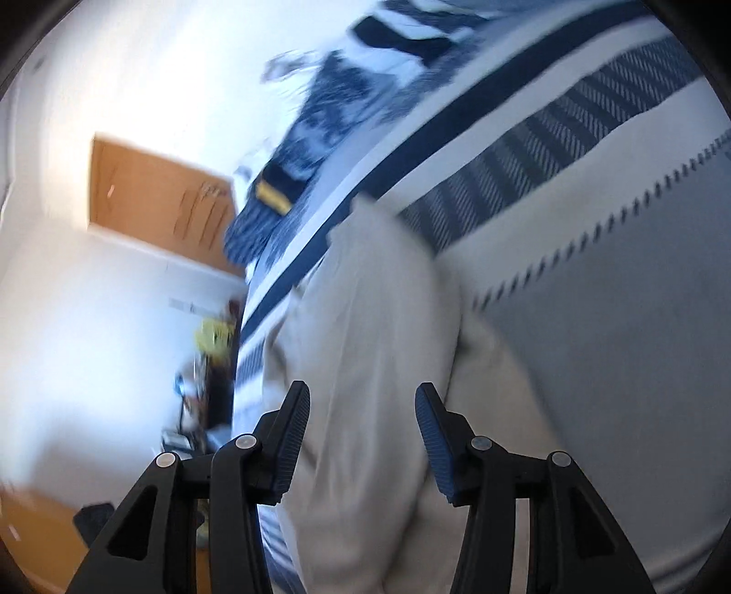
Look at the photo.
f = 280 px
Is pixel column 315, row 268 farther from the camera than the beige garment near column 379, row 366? Yes.
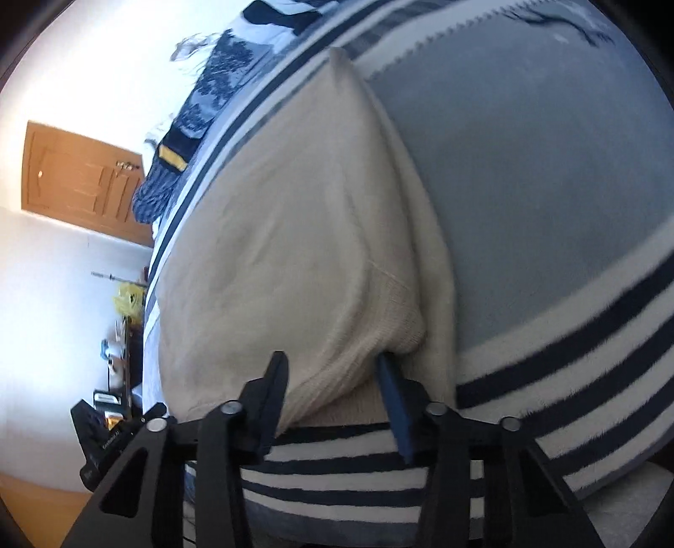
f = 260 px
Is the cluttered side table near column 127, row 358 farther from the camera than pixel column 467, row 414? Yes.
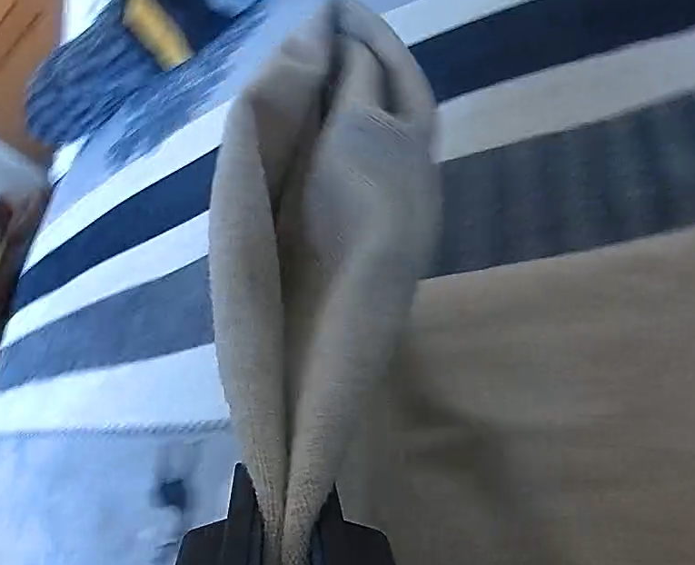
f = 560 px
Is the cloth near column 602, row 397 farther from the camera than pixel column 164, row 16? No.
